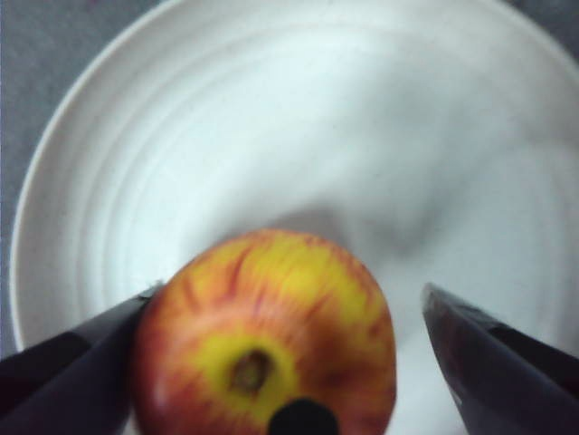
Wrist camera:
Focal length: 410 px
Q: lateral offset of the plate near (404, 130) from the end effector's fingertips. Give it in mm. Around 40 millimetres to the right.
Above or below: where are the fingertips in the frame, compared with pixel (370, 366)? In the frame, the fingertips are above pixel (370, 366).
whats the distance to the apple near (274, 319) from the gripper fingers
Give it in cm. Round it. 5 centimetres in a straight line.
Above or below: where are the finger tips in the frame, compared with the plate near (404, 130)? In the frame, the finger tips are below the plate near (404, 130).
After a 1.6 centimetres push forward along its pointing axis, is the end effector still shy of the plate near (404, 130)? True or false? true
